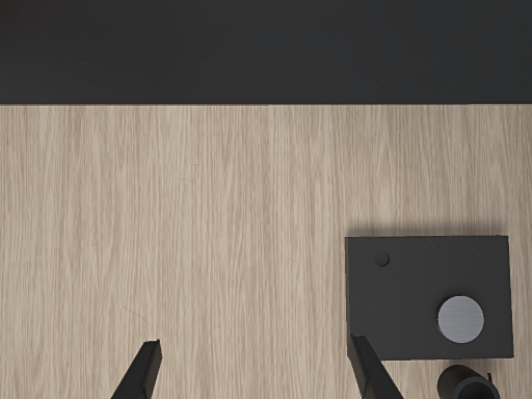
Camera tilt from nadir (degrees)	3
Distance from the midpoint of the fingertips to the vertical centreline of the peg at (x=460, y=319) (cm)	18.3
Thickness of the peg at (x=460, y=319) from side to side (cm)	4.0
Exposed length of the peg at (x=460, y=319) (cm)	0.7
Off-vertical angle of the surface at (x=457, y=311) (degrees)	90
